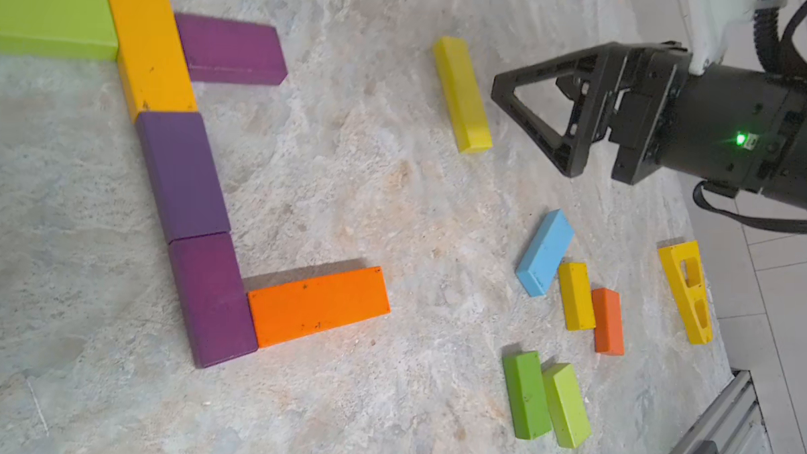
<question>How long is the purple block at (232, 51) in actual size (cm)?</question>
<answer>5.3 cm</answer>
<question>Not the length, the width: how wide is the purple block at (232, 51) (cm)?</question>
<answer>3.3 cm</answer>
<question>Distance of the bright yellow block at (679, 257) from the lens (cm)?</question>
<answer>56.7 cm</answer>
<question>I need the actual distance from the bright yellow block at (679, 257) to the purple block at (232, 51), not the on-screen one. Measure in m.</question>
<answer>0.562 m</answer>
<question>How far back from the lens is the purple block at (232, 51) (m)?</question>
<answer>0.245 m</answer>
